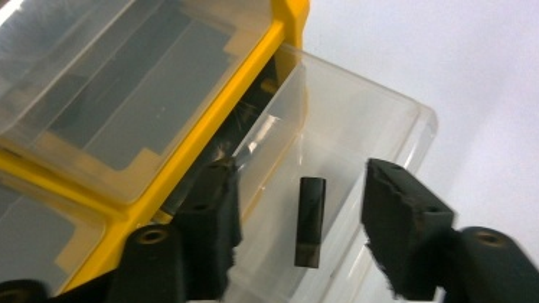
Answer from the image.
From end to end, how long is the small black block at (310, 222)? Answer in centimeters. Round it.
around 6 centimeters

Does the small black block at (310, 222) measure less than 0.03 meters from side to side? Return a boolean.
true

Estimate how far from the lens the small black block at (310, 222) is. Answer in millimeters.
around 206 millimeters

